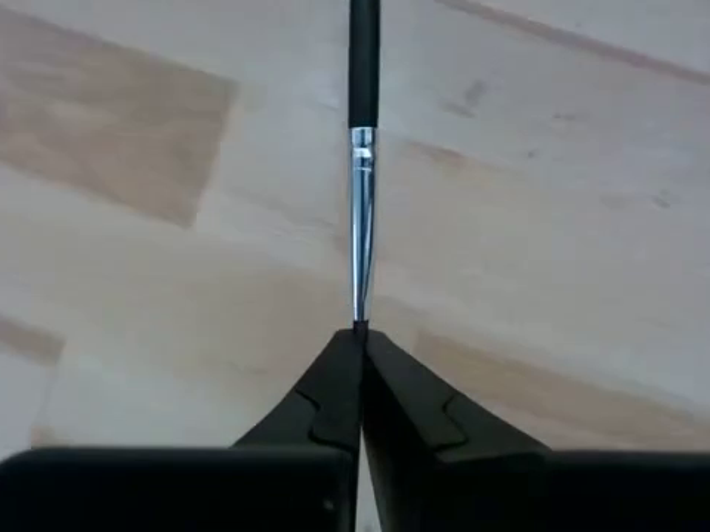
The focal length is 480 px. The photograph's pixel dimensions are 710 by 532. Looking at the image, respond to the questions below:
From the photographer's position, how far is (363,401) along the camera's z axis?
0.260 feet

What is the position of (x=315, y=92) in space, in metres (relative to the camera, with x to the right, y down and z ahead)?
(-0.012, -0.051, 0.141)

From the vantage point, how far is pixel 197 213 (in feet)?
0.459

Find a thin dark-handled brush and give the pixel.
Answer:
[360,178]

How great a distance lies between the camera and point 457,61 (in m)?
0.142

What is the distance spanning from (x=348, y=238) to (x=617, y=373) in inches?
3.40

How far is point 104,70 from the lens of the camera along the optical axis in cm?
13.9

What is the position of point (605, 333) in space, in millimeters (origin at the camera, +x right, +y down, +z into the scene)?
(71, 19, 143)

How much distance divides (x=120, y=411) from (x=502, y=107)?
0.145 m

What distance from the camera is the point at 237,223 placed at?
0.140 m

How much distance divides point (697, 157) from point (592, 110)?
0.032 metres

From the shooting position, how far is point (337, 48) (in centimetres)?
14.1

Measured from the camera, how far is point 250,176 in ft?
0.461

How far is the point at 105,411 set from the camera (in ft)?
0.455

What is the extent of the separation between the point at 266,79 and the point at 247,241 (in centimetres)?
4.9
